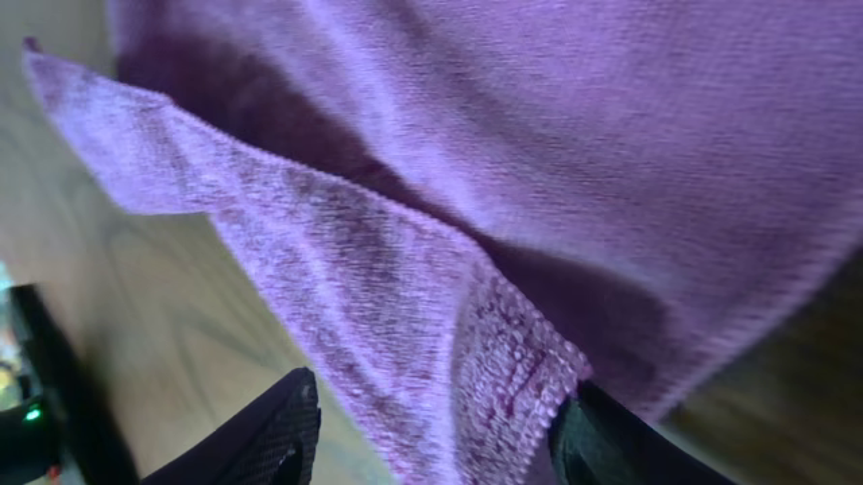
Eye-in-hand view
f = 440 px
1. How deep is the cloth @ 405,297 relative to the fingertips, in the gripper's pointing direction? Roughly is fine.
It's 3 centimeters.
